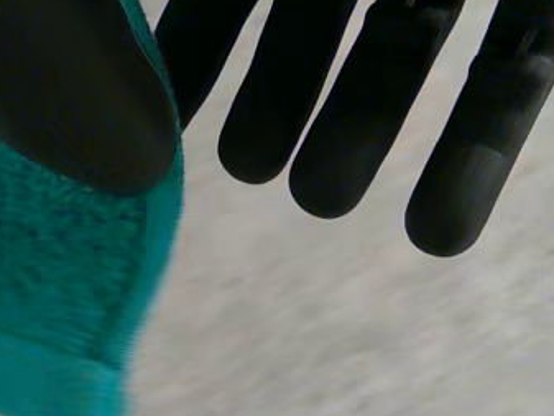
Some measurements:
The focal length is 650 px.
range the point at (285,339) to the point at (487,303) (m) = 0.225
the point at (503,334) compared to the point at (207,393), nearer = point at (207,393)
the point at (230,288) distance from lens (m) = 0.609
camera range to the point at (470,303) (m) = 0.686
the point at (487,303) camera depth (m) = 0.692
